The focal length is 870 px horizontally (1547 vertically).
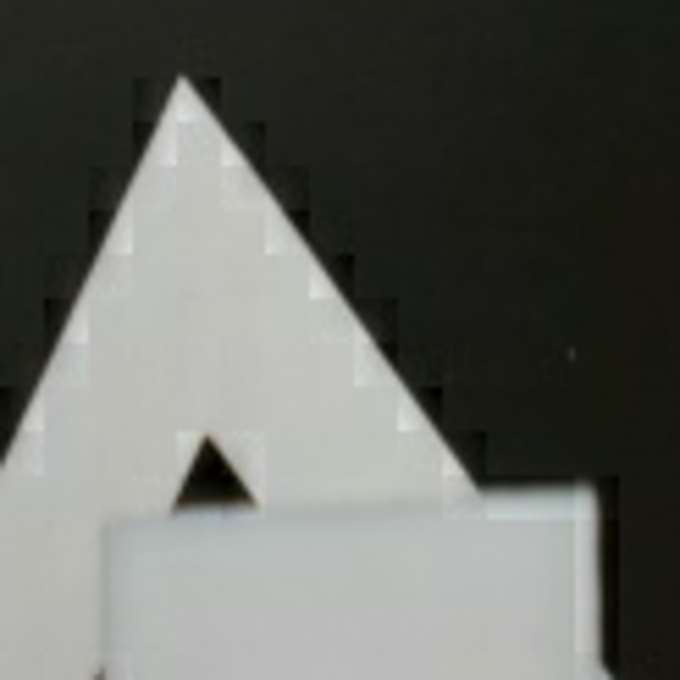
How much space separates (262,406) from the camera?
12.2cm

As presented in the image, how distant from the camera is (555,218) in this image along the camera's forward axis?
16.1 cm

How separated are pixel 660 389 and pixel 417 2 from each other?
5.9 centimetres

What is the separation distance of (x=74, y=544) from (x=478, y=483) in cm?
7.3

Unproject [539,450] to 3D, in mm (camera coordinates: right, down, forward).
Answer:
(35, 11, 159)

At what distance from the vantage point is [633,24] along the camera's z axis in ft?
0.538

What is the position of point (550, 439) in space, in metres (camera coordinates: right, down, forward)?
(0.037, 0.010, 0.159)

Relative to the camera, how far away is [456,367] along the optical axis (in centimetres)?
15.7

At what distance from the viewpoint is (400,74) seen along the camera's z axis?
158 mm

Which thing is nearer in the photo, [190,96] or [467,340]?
[190,96]

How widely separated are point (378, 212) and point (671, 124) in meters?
0.054

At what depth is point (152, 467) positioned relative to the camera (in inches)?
4.70

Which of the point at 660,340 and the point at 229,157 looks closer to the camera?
the point at 229,157

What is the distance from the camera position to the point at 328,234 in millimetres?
155

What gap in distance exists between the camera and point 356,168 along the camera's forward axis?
156 mm

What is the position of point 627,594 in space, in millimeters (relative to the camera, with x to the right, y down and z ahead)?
(51, 26, 160)

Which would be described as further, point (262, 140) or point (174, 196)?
point (262, 140)

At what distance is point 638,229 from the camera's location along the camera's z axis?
0.163 metres

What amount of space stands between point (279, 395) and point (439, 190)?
0.048 m

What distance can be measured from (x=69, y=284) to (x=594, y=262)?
0.093m
